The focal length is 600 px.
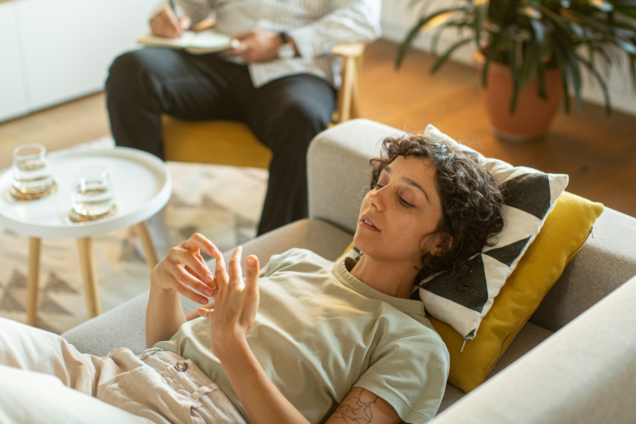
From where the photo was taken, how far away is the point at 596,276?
3.90 feet

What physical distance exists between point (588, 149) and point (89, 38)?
104 inches

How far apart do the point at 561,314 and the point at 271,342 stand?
63cm

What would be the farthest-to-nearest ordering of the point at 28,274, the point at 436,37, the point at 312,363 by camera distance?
the point at 436,37, the point at 28,274, the point at 312,363

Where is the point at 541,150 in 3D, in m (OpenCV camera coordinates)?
(1.08, -0.29, 2.87)

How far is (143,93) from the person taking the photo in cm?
204

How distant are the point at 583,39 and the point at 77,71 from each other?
2526 millimetres

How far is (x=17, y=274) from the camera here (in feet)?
6.76

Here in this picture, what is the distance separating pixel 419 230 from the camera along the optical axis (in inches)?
44.7

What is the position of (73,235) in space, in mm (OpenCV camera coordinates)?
(-635, 61, 1545)

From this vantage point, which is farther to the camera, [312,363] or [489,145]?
[489,145]

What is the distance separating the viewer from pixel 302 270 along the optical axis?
124 cm

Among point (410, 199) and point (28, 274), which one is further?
point (28, 274)

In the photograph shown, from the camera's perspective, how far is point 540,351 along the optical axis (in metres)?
0.82

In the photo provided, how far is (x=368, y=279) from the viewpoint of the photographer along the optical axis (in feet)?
3.90

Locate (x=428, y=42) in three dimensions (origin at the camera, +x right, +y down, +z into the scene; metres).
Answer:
(0.76, -1.16, 4.07)

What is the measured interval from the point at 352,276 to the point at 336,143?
48cm

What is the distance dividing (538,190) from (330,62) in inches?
50.2

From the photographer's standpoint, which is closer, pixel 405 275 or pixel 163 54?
pixel 405 275

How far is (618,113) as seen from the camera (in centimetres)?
324

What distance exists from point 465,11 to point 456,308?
2.01 meters

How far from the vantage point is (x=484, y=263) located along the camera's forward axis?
45.8 inches

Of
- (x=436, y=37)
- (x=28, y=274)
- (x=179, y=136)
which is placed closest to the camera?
(x=28, y=274)
